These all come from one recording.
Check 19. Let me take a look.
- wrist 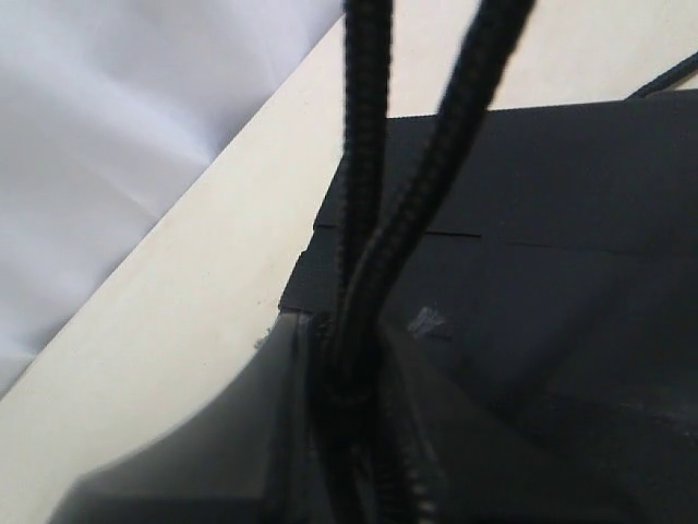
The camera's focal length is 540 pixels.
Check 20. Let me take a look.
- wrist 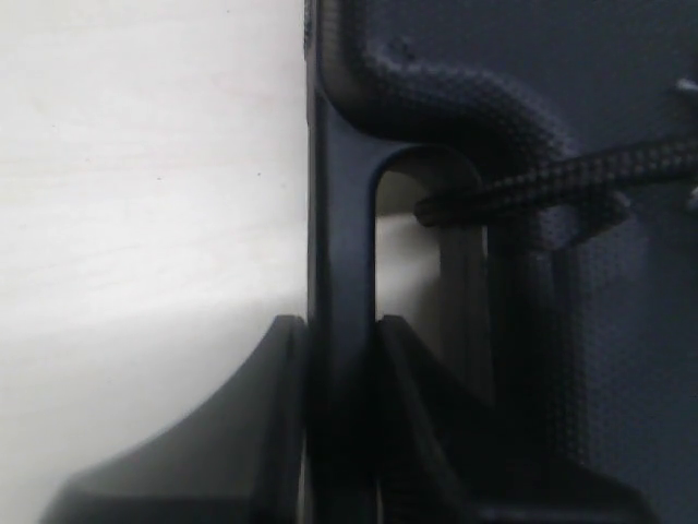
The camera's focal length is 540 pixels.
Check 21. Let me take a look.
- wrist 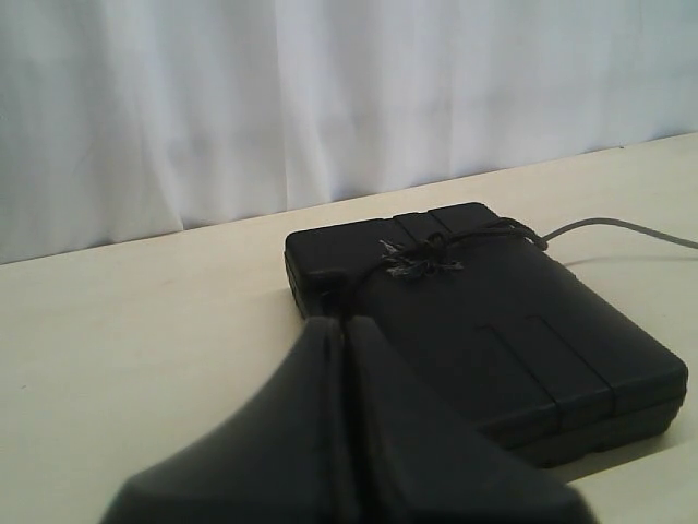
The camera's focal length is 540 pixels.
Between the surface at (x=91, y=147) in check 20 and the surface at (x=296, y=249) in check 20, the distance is 8.4 cm.
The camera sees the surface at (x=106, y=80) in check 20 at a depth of 20.3 cm.
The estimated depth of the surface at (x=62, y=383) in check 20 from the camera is 18.4 cm.
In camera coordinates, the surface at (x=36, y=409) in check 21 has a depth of 41.8 cm.
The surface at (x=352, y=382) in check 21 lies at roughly 9.2 cm from the camera.
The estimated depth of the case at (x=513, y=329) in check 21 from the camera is 38.3 cm.
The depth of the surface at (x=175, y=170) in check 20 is 19.8 cm.
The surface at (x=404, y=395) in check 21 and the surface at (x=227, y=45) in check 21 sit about 60.3 cm from each other.
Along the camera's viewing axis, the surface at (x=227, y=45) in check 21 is 61.4 cm out.
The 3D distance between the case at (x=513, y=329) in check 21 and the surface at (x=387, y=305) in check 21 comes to 9.3 cm.
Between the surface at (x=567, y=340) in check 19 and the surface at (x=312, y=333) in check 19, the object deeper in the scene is the surface at (x=567, y=340) in check 19.
